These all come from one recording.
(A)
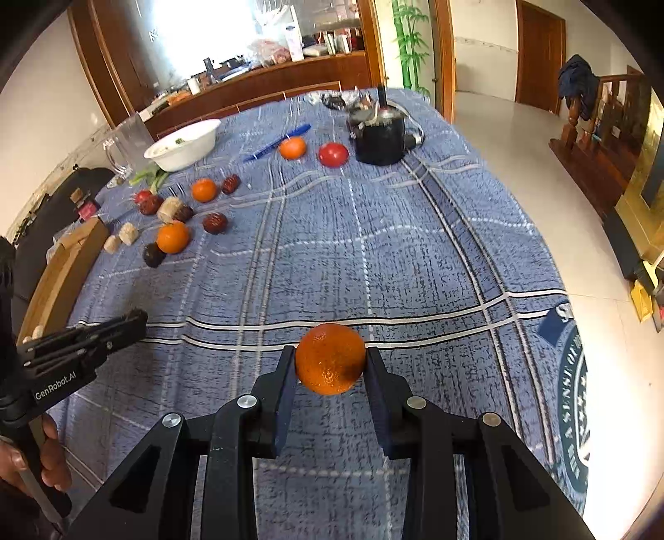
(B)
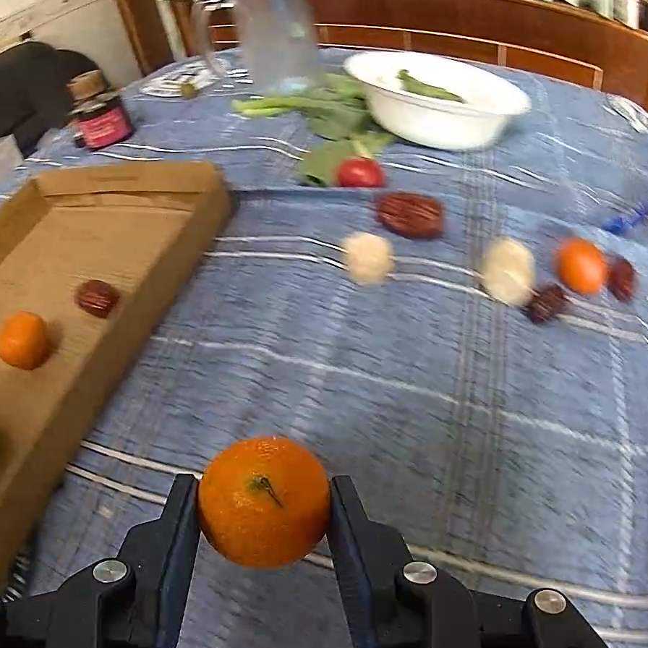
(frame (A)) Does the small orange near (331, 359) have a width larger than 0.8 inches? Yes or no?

Yes.

